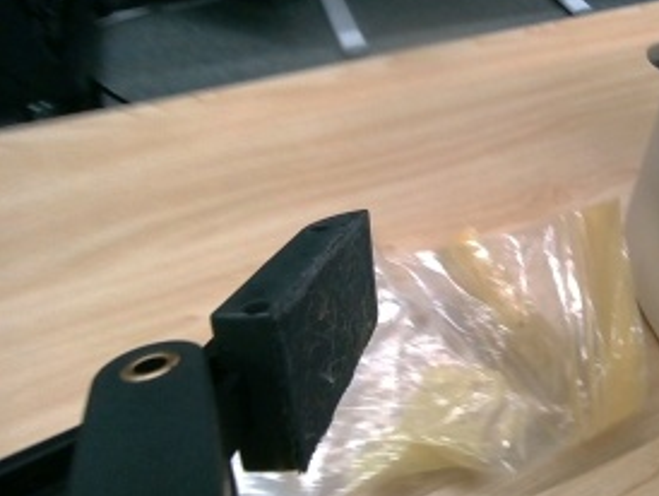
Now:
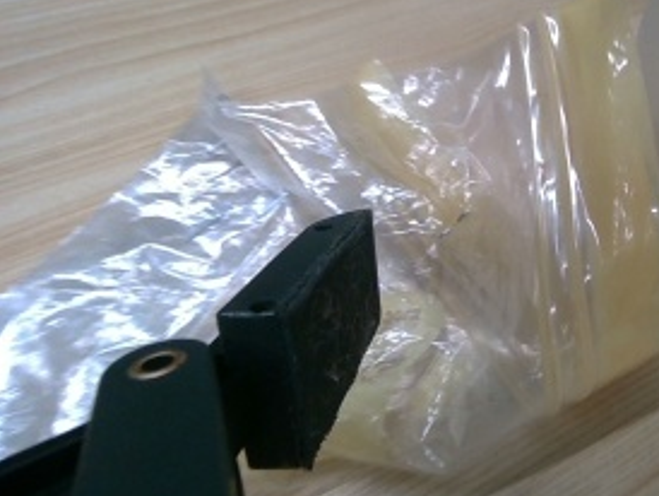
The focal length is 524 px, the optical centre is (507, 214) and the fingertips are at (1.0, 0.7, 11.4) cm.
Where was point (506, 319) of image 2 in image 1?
[547, 389]
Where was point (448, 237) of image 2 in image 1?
[512, 337]
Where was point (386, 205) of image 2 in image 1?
[473, 314]
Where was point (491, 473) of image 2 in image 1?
[537, 482]
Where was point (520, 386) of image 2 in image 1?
[555, 429]
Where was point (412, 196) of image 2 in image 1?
[489, 310]
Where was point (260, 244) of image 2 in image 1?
[389, 336]
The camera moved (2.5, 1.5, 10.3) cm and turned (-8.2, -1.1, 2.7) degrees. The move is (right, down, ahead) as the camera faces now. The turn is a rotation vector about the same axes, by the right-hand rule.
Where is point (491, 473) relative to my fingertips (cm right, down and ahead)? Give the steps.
Match in image 1: (537, 482)
Lens distortion: small
Without the rotation = (537, 482) rotated by (8.2, 1.1, -2.7) degrees = (555, 392)
Parallax in y = 392 − 473 = -81 px
Pixels from centre = 392 − 214 = 178 px
Depth = (focal length × move down − pixels from centre × move ahead) ÷ parallax = (524 × 1.5 − 178 × 10.3) ÷ (-81) = (786 − 1833.4) ÷ (-81) = -1047.4 ÷ (-81) = 12.9 cm
Right of the camera = (x − centre x) × depth ÷ focal length = (491 − 507) × 12.9 ÷ 524 = -0.4 cm
Down from the camera = (y − centre y) × depth ÷ focal length = (473 − 214) × 12.9 ÷ 524 = 6.4 cm
Offset = (right, down, depth) − fingertips = (-0.4, 6.4, 12.9) − (1.0, 0.7, 11.4) = (-1.4, 5.7, 1.5) cm
Between the fingers? no
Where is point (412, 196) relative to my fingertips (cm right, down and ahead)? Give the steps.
Match in image 1: (489, 310)
Lens distortion: small
Without the rotation = (489, 310) rotated by (8.2, 1.1, -2.7) degrees = (502, 234)
Parallax in x = 502 − 412 = 90 px
Pixels from centre = 502 − 507 = -5 px
Depth = (focal length × move right − pixels from centre × move ahead) ÷ parallax = (524 × 2.5 − (-5) × 10.3) ÷ 90 = (1310 − (-51.5)) ÷ 90 = 1361.5 ÷ 90 = 15.1 cm
Right of the camera = (x − centre x) × depth ÷ focal length = (412 − 507) × 15.1 ÷ 524 = -2.7 cm
Down from the camera = (y − centre y) × depth ÷ focal length = (196 − 214) × 15.1 ÷ 524 = -0.5 cm
Offset = (right, down, depth) − fingertips = (-2.7, -0.5, 15.1) − (1.0, 0.7, 11.4) = (-3.7, -1.2, 3.7) cm
Between the fingers? no
